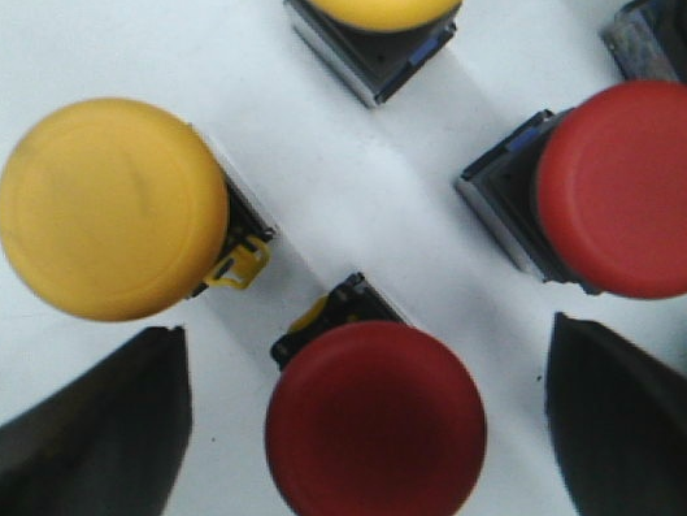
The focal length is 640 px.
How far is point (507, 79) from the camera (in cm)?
18.3
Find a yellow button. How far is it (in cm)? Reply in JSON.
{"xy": [114, 207], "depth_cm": 10.7}
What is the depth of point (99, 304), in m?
0.11
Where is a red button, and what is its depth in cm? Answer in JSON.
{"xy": [378, 421], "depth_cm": 10.9}
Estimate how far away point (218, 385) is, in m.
0.18
